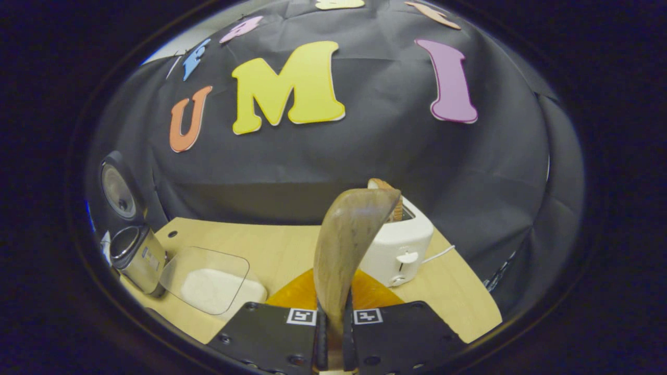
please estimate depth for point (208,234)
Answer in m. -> approximately 0.515 m
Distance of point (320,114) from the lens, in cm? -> approximately 36.6 cm
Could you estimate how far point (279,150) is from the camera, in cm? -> approximately 43.3 cm
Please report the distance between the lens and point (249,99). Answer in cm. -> approximately 37.7 cm
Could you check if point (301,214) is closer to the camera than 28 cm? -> no
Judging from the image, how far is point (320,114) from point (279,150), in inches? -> approximately 6.1 in
